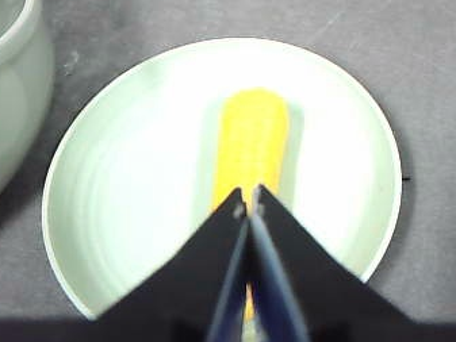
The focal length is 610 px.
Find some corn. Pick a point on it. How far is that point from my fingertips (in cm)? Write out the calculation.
Where the fingertips would meet: pixel (249, 202), depth: about 13.4 cm
Corn: pixel (253, 133), depth: about 33.9 cm
Forward = object depth - fingertip depth = 33.9 - 13.4 = 20.5 cm
Right of the fingertips: about 0.2 cm
Down from the fingertips: about 0.1 cm
Straight-line distance = sqrt(forward^2 + right^2 + down^2) = sqrt(20.5^2 + 0.2^2 + 0.1^2) = 20.5 cm
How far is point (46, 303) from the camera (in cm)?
33.5
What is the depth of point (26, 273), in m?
0.347
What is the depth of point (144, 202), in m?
0.361
